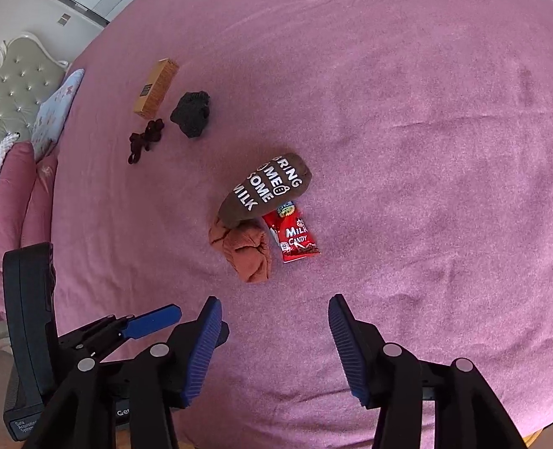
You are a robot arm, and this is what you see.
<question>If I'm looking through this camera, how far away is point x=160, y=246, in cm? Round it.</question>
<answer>I'd say 35 cm.</answer>
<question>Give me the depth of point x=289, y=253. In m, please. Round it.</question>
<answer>The depth is 0.24 m.</answer>
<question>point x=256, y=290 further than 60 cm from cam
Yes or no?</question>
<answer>No</answer>
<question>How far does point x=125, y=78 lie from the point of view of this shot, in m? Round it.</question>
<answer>Around 0.55 m.</answer>
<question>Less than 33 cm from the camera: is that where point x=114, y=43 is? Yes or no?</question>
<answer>No</answer>
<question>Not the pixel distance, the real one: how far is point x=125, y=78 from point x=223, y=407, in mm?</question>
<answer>I'd say 798 mm.</answer>
